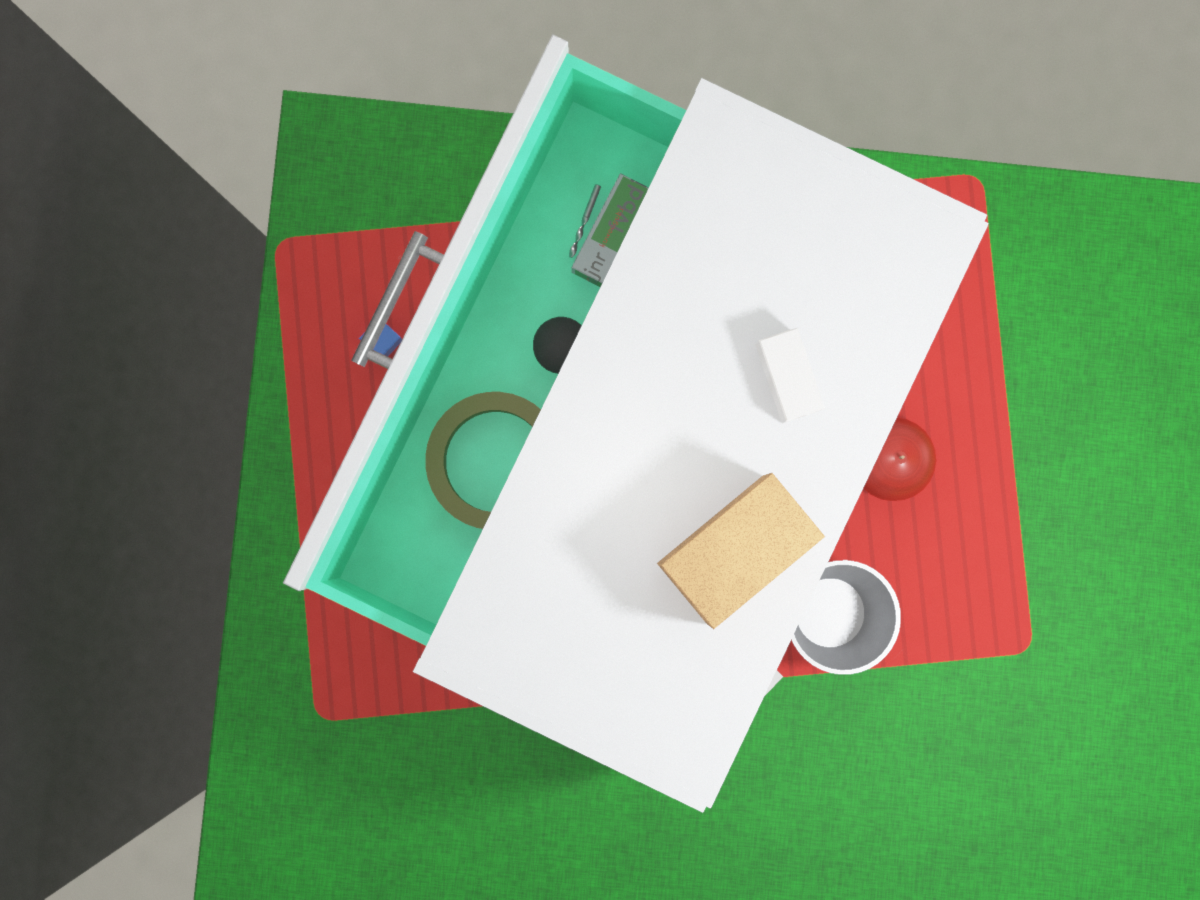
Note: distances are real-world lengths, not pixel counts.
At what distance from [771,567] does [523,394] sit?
0.929 feet

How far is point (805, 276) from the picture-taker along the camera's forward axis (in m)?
1.171

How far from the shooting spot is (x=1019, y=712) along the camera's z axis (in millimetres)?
1432

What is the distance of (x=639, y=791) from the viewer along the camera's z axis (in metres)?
1.426

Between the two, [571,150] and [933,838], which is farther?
[933,838]

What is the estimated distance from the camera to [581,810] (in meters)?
1.425

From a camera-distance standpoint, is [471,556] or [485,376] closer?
[471,556]

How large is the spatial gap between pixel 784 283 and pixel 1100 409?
41.2 centimetres

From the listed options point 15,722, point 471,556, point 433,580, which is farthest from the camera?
point 15,722

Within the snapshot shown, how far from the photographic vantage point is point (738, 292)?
1170mm

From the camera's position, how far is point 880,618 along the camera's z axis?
1391 mm

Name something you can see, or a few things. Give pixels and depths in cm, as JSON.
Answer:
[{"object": "cup", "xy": [848, 619], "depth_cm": 142.9}, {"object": "box", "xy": [741, 550], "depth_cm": 110.1}]

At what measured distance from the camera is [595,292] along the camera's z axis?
1.299 m

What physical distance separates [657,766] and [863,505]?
37.7cm

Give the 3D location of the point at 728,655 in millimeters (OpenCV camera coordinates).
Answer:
(87, 140, 1159)

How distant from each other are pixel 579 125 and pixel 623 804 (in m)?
0.559

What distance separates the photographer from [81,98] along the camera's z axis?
148.9 centimetres

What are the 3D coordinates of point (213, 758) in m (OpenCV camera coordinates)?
(-0.323, 0.258, 1.424)
